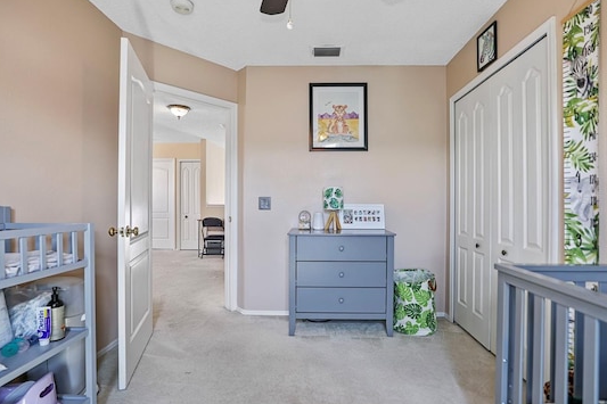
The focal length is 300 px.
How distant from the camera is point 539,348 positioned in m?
0.98

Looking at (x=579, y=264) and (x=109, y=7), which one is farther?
(x=109, y=7)

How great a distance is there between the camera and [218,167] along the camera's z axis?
650cm

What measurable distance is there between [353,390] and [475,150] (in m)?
1.88

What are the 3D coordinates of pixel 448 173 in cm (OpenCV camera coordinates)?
(133, -26, 275)

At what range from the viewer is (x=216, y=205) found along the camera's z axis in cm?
648

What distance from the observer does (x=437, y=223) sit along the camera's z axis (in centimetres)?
281

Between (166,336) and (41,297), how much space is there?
123cm

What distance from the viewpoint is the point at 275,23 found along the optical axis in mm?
2159

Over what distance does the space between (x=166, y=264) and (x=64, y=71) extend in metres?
3.87

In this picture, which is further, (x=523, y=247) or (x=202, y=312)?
(x=202, y=312)

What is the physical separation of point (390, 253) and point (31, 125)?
2.40 m

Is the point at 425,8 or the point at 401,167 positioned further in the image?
the point at 401,167

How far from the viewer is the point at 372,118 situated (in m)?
2.82

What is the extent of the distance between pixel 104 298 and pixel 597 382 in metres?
2.54

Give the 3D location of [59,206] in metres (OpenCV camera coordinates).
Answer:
(-1.43, 0.03, 1.79)

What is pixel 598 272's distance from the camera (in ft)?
3.73

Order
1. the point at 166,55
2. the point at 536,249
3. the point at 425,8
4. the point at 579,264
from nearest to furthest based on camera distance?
the point at 579,264
the point at 536,249
the point at 425,8
the point at 166,55

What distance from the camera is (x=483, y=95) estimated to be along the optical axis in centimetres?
216

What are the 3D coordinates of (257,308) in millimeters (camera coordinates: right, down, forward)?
(-426, 1004, 2843)

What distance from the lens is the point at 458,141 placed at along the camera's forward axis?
2579mm

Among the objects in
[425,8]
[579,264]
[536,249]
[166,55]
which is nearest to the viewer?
[579,264]

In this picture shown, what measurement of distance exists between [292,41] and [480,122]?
157 centimetres
